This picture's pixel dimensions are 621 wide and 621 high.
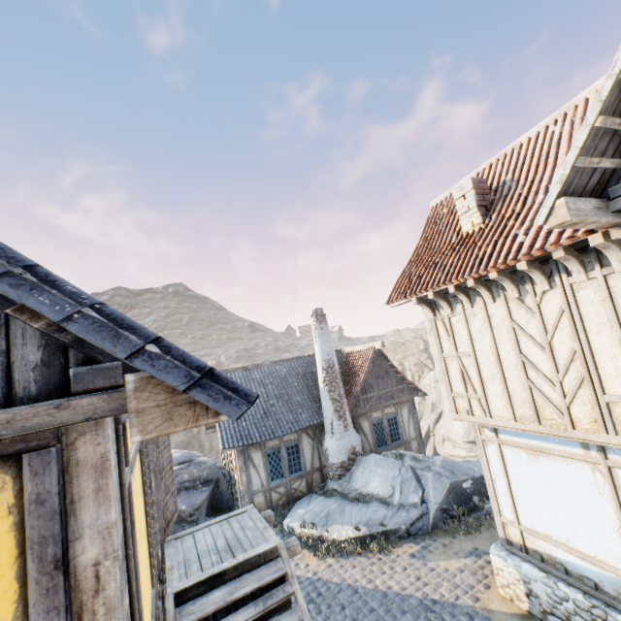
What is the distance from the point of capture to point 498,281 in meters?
5.86

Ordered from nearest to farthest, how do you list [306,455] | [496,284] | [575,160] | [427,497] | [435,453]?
[575,160]
[496,284]
[427,497]
[306,455]
[435,453]

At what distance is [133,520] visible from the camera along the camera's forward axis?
91.9 inches

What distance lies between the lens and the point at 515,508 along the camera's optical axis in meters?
6.71

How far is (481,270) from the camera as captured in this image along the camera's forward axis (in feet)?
18.3

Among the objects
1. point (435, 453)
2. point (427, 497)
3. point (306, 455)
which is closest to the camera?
point (427, 497)

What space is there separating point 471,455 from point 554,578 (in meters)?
30.4

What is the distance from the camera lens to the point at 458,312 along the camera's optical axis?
6.80 m

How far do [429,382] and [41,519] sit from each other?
48.0m

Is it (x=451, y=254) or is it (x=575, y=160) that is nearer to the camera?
(x=575, y=160)

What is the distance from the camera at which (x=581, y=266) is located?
15.0 feet

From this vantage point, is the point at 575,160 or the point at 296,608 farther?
the point at 296,608

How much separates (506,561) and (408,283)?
655 centimetres

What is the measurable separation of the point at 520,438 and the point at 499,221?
14.7 ft

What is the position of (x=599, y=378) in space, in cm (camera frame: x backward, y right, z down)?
(-460, 427, 101)

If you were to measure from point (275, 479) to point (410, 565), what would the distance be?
20.3 feet

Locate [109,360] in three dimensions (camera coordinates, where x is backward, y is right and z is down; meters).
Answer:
(-1.64, -1.07, 0.26)

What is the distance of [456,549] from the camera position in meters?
8.74

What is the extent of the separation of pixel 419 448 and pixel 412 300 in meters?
11.4

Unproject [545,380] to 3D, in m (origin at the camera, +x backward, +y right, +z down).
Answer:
(-5.28, 4.00, 1.20)

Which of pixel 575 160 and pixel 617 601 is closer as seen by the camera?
pixel 575 160

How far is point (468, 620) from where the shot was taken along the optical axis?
6.57 m

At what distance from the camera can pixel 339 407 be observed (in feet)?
44.4
